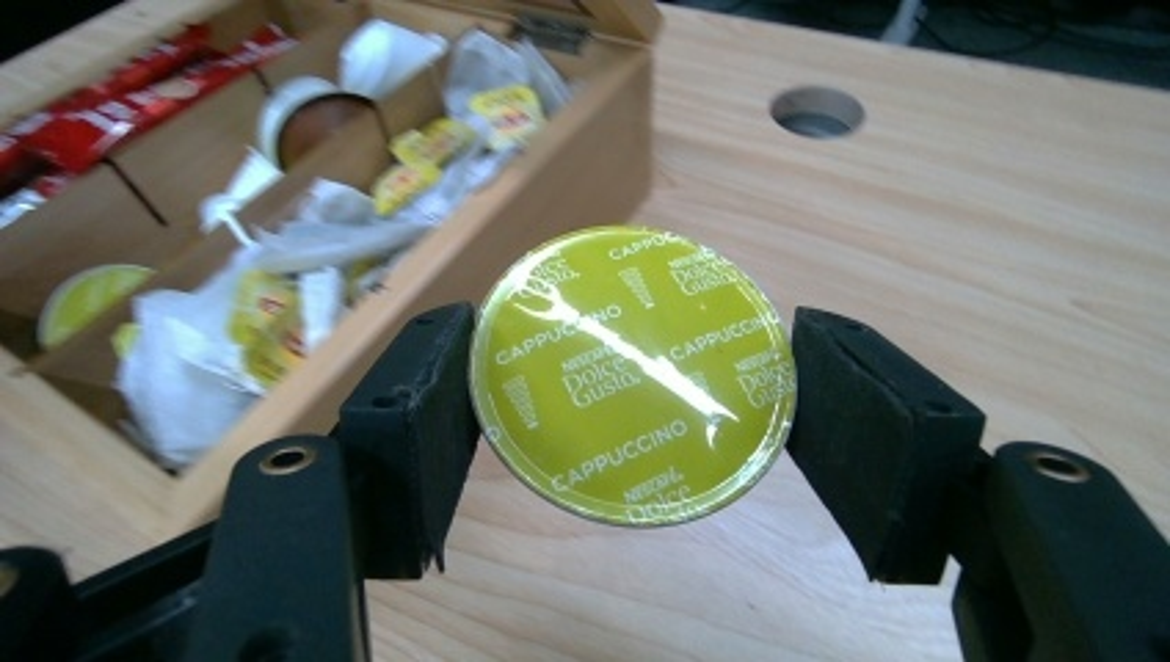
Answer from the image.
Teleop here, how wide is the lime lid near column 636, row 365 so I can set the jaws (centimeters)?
4.6 cm.
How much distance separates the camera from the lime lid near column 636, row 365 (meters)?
0.083 m.
